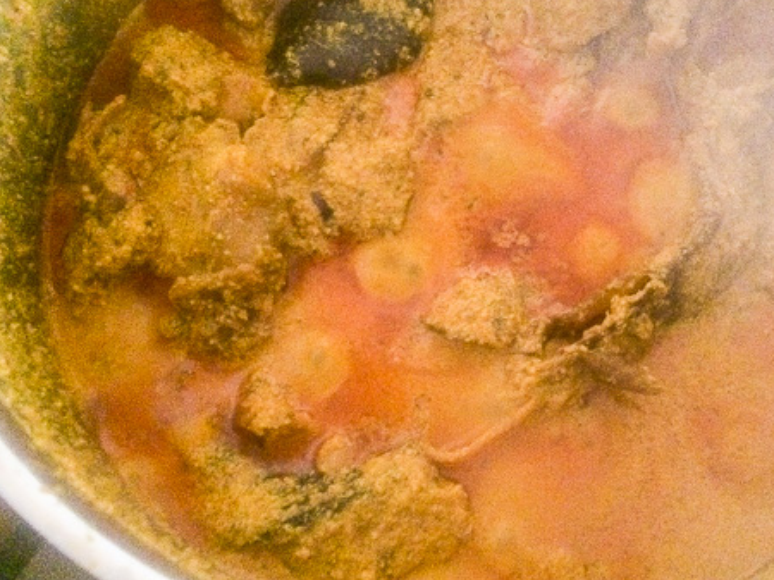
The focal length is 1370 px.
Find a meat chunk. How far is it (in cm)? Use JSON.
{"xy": [226, 186], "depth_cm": 31.1}
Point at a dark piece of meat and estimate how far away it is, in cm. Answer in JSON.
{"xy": [362, 16], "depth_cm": 33.0}
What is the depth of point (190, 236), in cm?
31.3
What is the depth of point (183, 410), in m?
0.314
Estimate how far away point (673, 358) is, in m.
0.319
